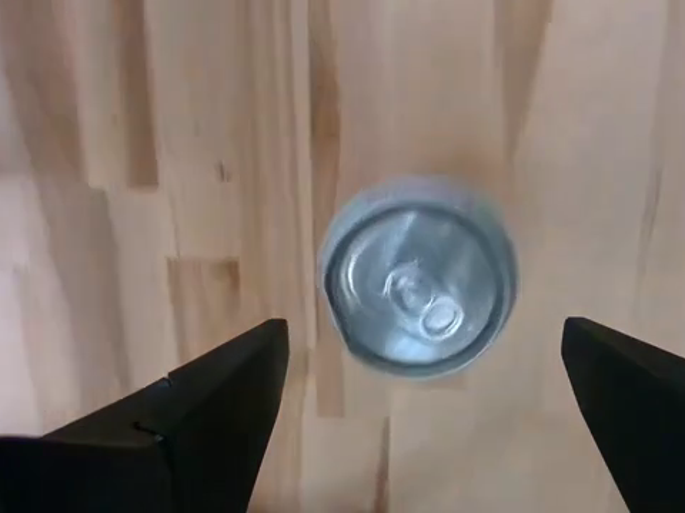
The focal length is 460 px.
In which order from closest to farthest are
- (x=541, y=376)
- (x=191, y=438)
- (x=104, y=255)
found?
(x=191, y=438), (x=541, y=376), (x=104, y=255)

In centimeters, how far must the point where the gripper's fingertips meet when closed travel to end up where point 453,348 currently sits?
3.2

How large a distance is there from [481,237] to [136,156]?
21.6 cm

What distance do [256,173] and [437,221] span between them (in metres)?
0.152

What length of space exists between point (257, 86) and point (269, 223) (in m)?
0.074

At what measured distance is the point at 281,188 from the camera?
261 millimetres

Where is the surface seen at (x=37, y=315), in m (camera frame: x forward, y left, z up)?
(0.304, 0.188, -0.037)

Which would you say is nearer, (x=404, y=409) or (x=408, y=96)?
(x=408, y=96)

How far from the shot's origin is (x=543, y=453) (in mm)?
262

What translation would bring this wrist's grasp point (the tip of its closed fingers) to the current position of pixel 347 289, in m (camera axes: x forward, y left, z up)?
(0.033, 0.019, 0.010)

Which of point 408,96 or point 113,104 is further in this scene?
point 113,104

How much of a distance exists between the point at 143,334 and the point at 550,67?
276 mm

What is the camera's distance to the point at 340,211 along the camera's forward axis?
0.843ft

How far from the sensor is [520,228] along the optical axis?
0.240m

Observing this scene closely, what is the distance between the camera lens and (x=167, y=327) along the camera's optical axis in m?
0.290

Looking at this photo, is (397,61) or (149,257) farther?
(149,257)

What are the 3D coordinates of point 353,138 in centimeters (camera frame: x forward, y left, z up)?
(24.8, -0.6, 6.3)

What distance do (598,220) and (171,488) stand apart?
0.777ft

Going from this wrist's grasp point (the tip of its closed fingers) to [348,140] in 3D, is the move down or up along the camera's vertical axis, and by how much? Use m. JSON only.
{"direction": "up", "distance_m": 0.082}

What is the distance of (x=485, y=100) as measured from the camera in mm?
232

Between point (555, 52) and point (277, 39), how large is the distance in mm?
143

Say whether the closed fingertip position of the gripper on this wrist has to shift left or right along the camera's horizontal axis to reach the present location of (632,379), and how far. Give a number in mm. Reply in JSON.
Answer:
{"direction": "right", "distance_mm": 30}

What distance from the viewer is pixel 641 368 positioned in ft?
0.241

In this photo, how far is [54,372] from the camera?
0.310 metres

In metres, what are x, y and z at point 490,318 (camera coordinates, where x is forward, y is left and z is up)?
(0.135, -0.044, -0.019)

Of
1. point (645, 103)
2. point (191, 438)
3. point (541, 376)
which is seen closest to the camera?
point (191, 438)

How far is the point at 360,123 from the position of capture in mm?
246
